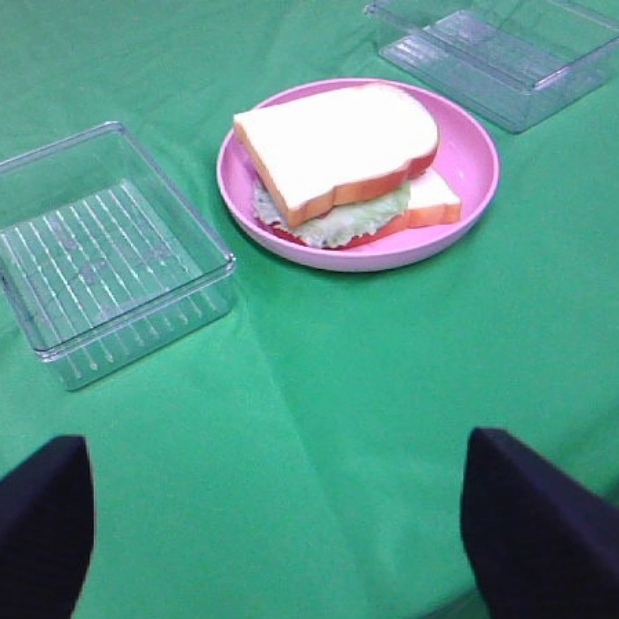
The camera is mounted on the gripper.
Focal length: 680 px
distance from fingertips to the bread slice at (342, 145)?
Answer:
Around 405 mm.
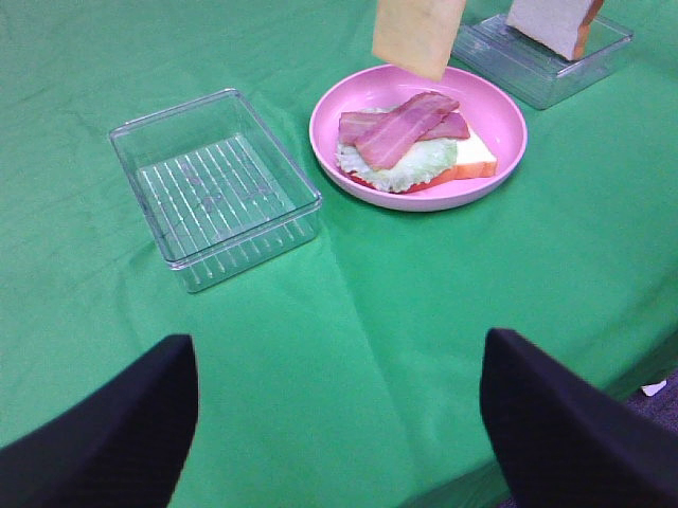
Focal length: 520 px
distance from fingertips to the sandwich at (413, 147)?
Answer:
Around 399 mm.
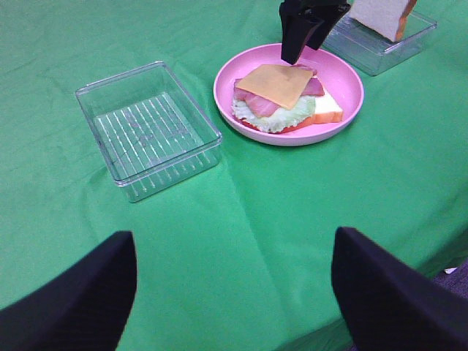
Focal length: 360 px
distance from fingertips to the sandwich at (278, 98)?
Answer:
Around 379 mm.
